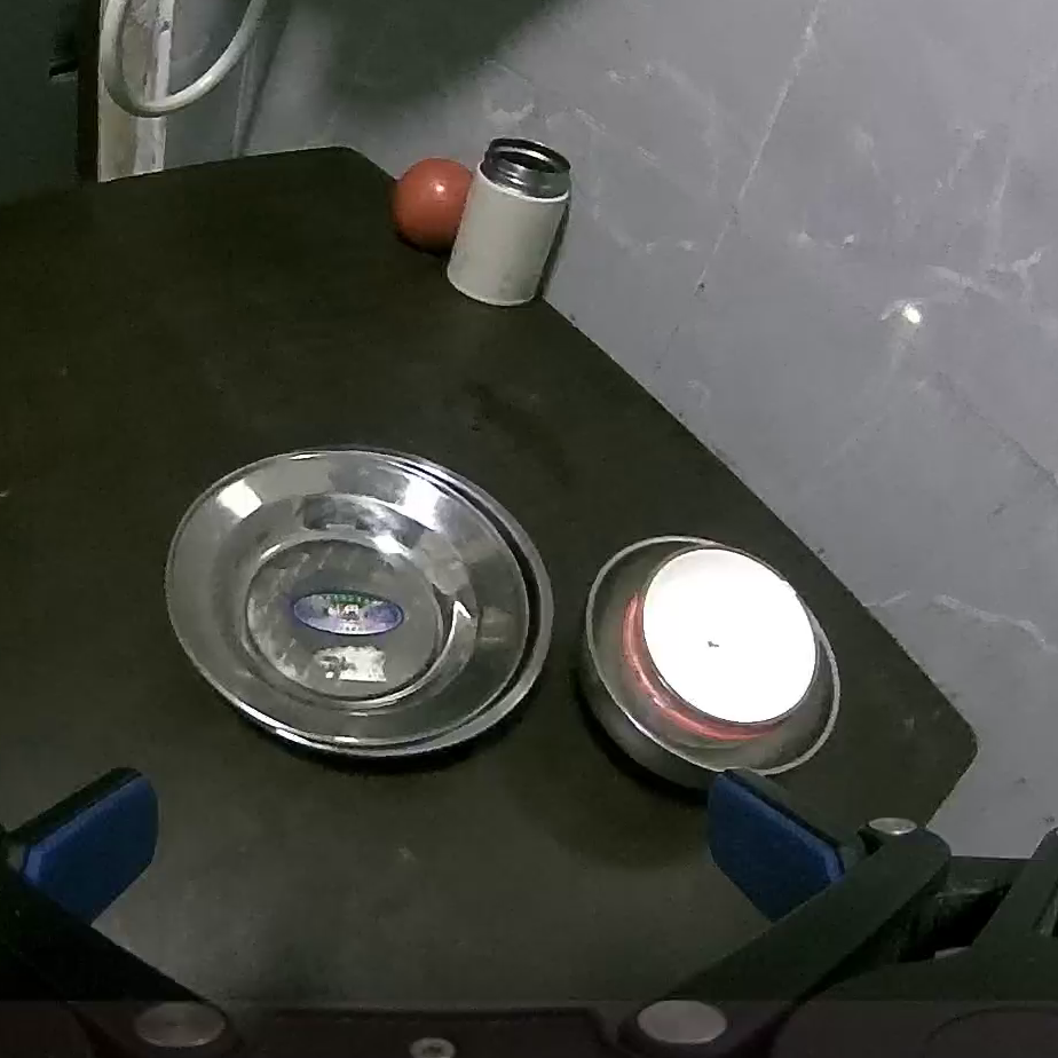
closer to camera: the red ball or the bowl seen at (362,601)?
=> The bowl.
Determine whether the bowl seen at (362,601) is narrower than 250 mm. Yes or no?
=> Yes.
